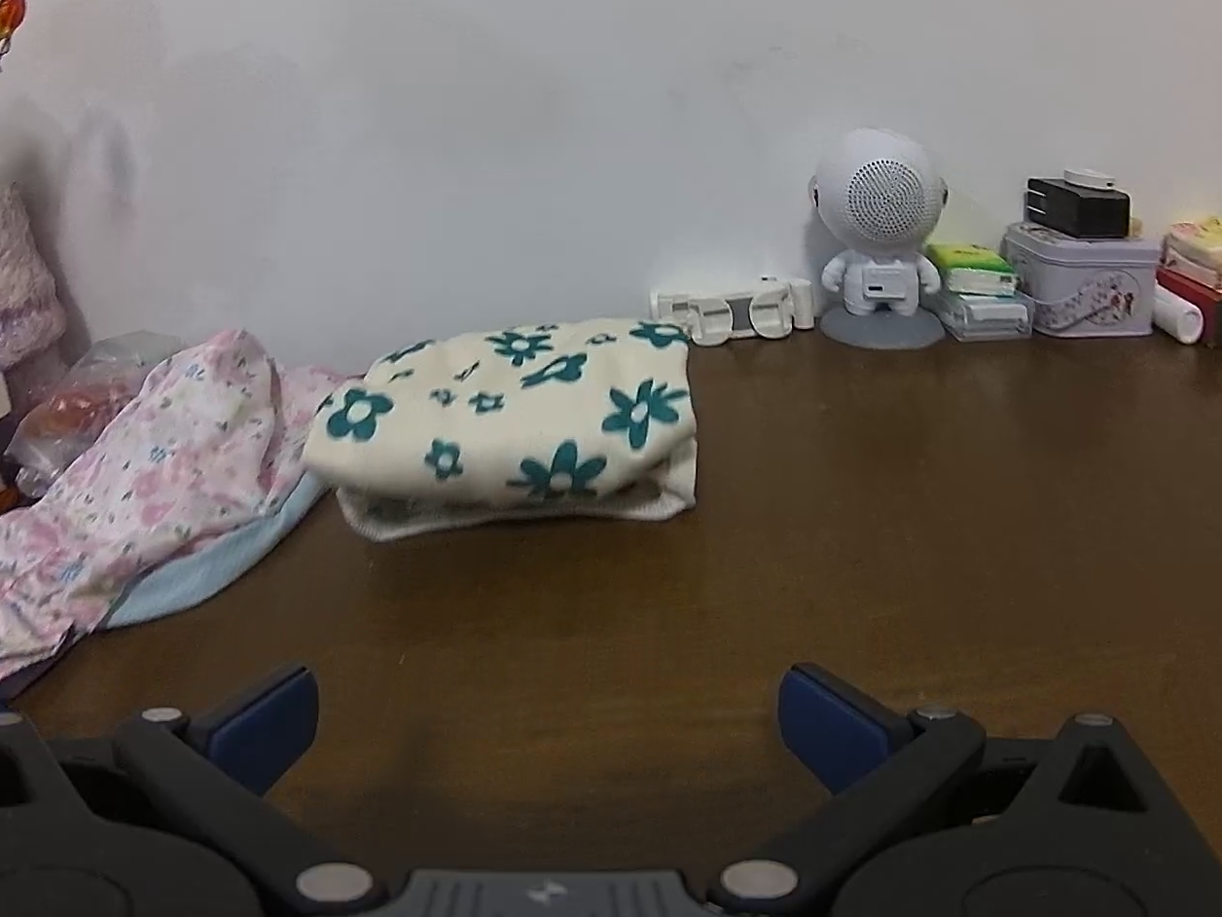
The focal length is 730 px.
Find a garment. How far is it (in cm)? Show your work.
Position in the image: (521, 421)
Edge pixels: (308, 443), (693, 414)
Size in the image = √((693 − 308)² + (443 − 414)²) = 386 px
True size ≈ 14.9 cm
Depth = focal length × true size / size in the image = 730 × 14.9 / 386 = 28.2 cm
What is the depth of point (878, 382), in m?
0.371
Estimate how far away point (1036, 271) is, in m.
0.381
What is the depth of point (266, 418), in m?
0.393
